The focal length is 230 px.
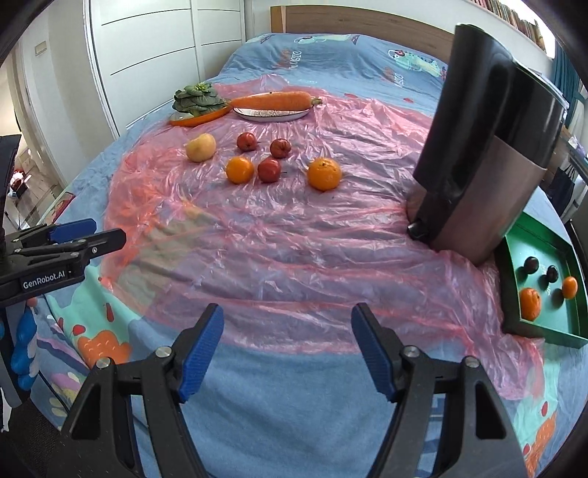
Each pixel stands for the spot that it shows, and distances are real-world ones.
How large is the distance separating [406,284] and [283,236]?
0.132 m

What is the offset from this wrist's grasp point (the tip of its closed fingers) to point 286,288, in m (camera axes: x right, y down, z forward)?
(-0.002, 0.000, 0.068)

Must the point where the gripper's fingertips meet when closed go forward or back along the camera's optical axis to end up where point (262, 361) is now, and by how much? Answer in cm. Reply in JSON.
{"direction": "forward", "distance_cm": 3.2}

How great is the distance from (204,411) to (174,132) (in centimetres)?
50.1

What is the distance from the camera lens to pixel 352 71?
78.0cm

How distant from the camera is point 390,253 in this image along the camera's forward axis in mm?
211

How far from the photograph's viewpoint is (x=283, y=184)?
0.288 meters

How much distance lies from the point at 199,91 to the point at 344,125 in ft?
1.173

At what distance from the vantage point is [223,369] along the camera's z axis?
0.512ft

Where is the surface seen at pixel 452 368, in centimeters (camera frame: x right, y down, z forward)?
(6.5, 4.8, 6.1)

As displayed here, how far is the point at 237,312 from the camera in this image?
186 millimetres

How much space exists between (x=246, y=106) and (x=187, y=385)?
0.529 metres

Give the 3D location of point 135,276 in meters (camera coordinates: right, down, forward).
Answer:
(-0.171, 0.034, 0.212)

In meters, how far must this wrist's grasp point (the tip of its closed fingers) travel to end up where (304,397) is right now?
0.079

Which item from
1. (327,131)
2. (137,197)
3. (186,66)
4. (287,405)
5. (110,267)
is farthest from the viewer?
(186,66)

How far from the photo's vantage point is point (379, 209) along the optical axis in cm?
25.7

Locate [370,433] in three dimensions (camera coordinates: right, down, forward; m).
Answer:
(0.063, 0.143, 0.120)

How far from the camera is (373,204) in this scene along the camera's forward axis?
0.262 m

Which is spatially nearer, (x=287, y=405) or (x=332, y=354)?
(x=287, y=405)

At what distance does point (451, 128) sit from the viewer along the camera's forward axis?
10.7 cm

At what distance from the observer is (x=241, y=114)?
42.7 cm

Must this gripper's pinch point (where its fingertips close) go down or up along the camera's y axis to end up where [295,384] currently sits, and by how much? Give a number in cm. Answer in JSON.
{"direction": "down", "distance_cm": 6.8}

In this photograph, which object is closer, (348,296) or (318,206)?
(348,296)

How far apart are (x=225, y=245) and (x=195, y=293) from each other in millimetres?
59

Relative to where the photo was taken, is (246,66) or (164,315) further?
(246,66)

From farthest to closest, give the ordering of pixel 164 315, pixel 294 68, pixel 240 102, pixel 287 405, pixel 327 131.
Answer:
pixel 294 68, pixel 240 102, pixel 327 131, pixel 164 315, pixel 287 405

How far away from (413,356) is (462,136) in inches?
5.69
